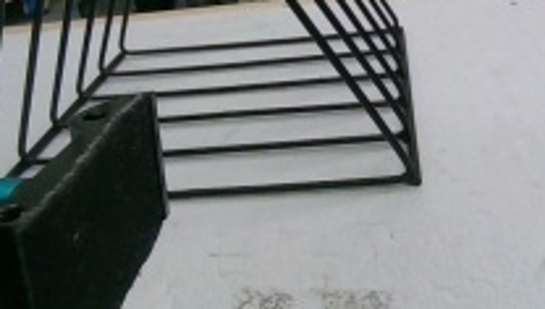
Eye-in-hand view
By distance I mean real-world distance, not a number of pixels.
Input: What's the length of the vector from pixel x=349, y=281 to pixel x=493, y=9?
Output: 261 mm
Input: Can you tell how far pixel x=132, y=263 is from the camera?
Output: 93 mm
Input: Is it pixel x=66, y=216 or pixel x=281, y=273 that's closer to the camera?
Output: Pixel x=66, y=216
Input: Does the gap between the lens and pixel x=349, y=281 exceed 460 mm? Answer yes or no.
Output: No
Input: Please tell me the depth of pixel x=467, y=56 as seen from the camera.
Output: 320 mm
Input: Depth reading at pixel x=493, y=9?
Output: 372 mm
Input: What depth would a depth sensor at the camera report for pixel x=113, y=247?
Output: 86 mm
